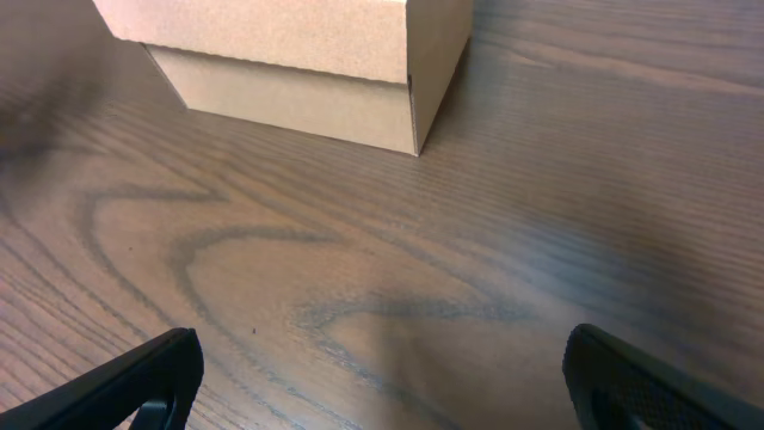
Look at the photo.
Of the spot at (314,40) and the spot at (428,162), the spot at (314,40) is higher.
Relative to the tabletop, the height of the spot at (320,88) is 4.5 centimetres.
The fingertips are 9.4 centimetres off the tabletop.
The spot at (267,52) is 7.4 centimetres above the tabletop.
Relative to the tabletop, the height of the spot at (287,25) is 8.9 centimetres.
